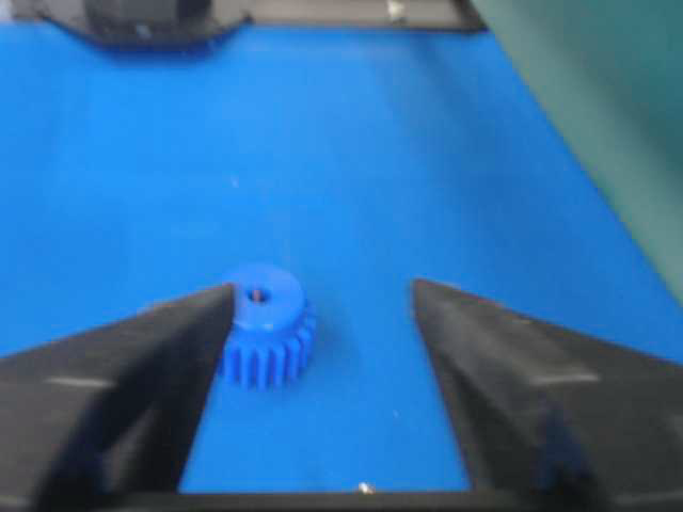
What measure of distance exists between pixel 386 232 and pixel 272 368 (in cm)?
39.2

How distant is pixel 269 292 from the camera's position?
0.383 metres

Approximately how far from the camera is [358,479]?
13.65 inches

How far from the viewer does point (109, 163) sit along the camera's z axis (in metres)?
0.533

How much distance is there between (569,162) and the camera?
1.955 feet

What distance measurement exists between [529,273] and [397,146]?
0.174m

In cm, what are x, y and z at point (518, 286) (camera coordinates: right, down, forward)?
(12.2, 1.4, 46.9)

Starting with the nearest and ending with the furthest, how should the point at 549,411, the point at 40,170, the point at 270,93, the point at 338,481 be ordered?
1. the point at 549,411
2. the point at 338,481
3. the point at 40,170
4. the point at 270,93

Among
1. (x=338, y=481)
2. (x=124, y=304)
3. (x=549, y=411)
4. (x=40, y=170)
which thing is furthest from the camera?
(x=40, y=170)

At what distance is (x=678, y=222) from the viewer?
18.58 inches

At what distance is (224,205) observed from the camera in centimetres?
50.8

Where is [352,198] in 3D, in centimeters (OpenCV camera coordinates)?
(1.2, -5.1, 52.8)

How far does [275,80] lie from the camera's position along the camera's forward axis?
0.658 metres

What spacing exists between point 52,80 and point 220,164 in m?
0.197

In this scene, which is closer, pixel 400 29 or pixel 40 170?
pixel 40 170

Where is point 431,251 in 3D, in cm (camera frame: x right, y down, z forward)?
(6.7, -1.0, 48.9)

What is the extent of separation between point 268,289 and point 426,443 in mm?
303

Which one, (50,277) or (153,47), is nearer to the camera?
(50,277)

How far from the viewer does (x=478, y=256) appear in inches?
19.27

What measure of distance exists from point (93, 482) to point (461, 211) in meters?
0.473

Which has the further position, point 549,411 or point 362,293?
point 362,293

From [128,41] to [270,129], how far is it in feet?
0.543

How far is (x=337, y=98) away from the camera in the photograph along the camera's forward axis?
643mm
